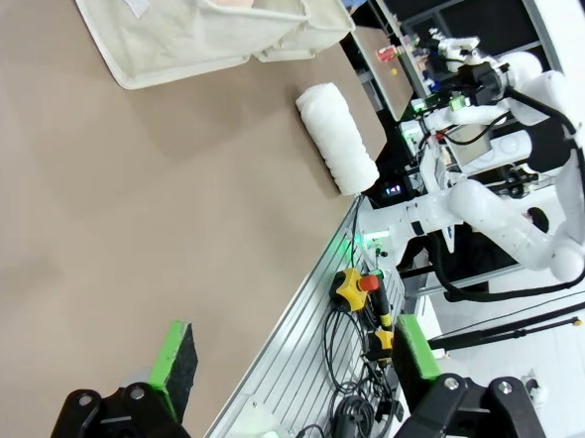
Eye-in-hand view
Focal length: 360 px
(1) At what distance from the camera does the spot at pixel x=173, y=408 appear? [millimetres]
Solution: The spot at pixel x=173, y=408 sits about 108mm away.
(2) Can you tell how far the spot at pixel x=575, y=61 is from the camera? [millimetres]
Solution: About 2784mm.
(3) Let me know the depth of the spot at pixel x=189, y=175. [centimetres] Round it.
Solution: It's about 38cm away.
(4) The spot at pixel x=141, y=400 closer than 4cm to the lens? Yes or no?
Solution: no
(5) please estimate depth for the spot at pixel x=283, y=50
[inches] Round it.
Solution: About 24in from the camera.
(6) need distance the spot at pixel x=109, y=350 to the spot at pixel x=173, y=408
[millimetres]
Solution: ~180mm
